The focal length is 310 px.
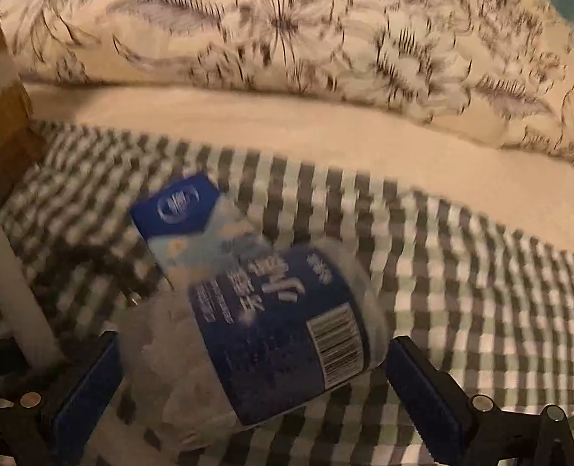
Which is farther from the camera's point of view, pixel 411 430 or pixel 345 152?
pixel 345 152

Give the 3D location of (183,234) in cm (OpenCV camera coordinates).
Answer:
(-5.2, 0.1, 14.9)

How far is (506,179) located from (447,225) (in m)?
0.141

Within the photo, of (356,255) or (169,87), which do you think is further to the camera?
(169,87)

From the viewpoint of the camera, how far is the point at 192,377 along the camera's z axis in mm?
79

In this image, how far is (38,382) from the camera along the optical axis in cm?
9.4

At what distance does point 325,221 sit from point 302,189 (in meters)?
0.028

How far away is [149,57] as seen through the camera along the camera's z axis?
23.7 centimetres

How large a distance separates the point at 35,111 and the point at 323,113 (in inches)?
13.03

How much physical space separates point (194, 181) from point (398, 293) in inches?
5.13

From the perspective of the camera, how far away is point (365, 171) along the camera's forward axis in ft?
0.715

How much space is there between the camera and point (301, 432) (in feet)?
0.384

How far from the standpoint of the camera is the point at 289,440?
0.114 metres

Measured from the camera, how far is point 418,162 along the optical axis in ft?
0.768

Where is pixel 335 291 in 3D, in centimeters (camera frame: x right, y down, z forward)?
(1.6, 1.9, 9.8)

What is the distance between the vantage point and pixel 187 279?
0.448 ft

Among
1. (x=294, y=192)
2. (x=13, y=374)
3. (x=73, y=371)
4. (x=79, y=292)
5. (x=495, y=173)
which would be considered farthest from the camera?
(x=495, y=173)
